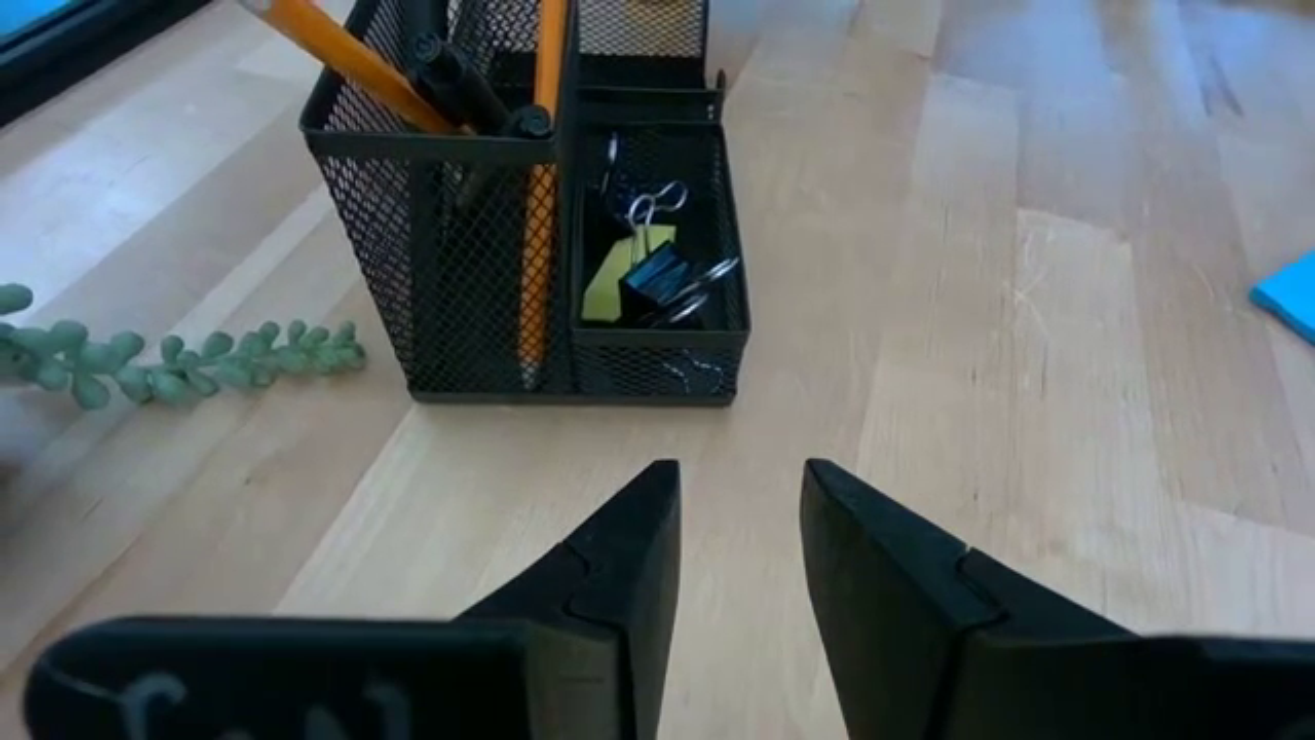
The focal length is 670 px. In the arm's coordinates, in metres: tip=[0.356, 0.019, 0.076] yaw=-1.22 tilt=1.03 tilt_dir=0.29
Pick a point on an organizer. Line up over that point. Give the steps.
Organizer: at (514, 309)
Spot straight below the gripper: (676, 650)
Error right in the image ≈ -0.048 m
Error up in the image ≈ 0.077 m
Image right, in the arm's axes = (cos(yaw), sin(yaw)) = (cos(-1.22), sin(-1.22)) = (0.344, -0.939)
Image up, in the arm's axes = (-sin(yaw), cos(yaw)) = (0.939, 0.344)
Move = error right * image right + error up * image up = -0.048 * (0.344, -0.939) + 0.077 * (0.939, 0.344) = (0.056, 0.072) m
Goal = tip + move = (0.356, 0.019) + (0.056, 0.072) = (0.412, 0.091) m
Distance to move = sqrt(0.056^2 + 0.072^2) = 0.091 m
Lined up before the move (within 0.02 m)? 0.091 >= 0.02, so no
